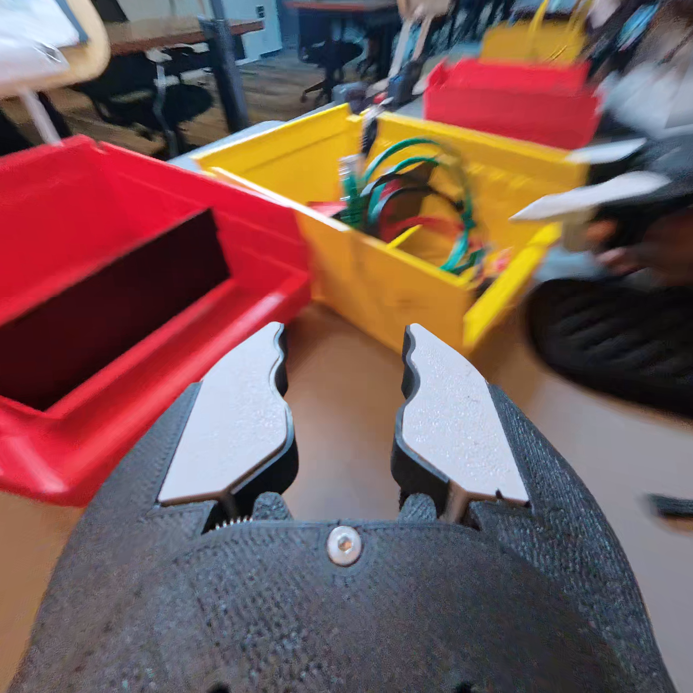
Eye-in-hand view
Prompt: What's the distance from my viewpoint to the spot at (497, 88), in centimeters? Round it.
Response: 48 centimeters.

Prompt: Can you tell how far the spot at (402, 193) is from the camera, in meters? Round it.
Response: 0.27 meters.

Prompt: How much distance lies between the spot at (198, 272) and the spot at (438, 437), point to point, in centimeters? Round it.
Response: 27 centimeters.

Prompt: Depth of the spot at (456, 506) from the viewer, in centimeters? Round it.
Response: 6 centimeters.

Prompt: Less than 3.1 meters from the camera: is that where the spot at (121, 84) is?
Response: Yep.

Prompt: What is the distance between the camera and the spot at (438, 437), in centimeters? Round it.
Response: 7 centimeters.

